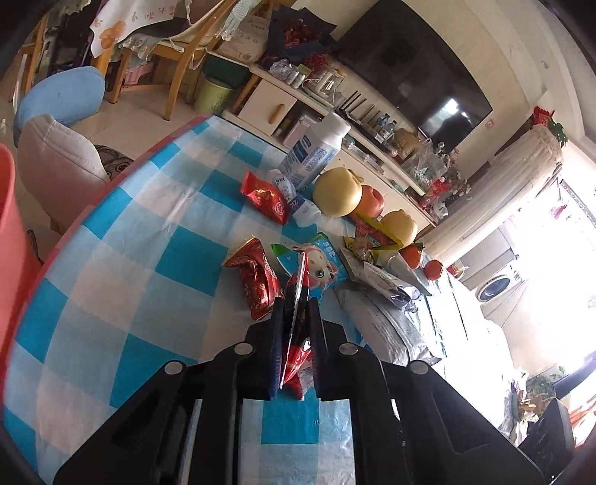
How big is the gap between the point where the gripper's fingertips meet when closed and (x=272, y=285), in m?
0.07

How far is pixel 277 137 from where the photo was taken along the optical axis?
4.281 feet

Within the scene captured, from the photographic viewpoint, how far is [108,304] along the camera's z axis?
4.71 inches

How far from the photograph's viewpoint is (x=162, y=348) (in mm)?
131

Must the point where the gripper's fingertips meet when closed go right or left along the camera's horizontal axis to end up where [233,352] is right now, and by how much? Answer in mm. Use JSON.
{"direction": "left", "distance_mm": 23}

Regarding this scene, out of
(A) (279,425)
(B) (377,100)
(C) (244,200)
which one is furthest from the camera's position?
(B) (377,100)

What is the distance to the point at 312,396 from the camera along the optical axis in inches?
6.88

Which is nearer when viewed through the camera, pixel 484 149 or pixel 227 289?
pixel 227 289

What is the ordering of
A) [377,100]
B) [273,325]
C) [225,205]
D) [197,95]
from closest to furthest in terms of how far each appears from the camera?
[273,325], [225,205], [197,95], [377,100]

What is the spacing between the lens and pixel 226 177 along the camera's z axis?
284mm

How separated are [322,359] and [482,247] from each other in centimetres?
273.1

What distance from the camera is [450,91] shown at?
1119 mm

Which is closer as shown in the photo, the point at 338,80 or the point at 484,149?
the point at 338,80

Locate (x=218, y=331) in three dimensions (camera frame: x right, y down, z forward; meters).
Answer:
(-0.064, 0.067, 0.166)

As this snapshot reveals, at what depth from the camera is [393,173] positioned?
1468 mm

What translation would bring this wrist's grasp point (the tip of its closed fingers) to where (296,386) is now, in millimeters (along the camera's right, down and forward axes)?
(-2, 84, 39)

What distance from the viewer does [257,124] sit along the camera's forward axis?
4.019 feet

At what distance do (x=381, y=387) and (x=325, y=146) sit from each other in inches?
12.14

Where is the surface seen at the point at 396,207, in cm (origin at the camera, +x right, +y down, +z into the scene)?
(73.3, -30.0, 161.6)

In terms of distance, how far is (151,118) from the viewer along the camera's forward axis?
0.93 m

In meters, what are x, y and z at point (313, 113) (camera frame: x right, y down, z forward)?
(0.083, -0.806, 1.224)

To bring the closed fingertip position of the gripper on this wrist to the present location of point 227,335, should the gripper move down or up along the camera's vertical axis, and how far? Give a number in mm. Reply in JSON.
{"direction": "down", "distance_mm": 36}

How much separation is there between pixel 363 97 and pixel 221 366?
1736 mm

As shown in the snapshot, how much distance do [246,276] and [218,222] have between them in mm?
74

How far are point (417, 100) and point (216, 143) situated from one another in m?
1.62

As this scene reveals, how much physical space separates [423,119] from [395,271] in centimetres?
162.4

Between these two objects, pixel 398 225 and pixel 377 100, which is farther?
pixel 377 100
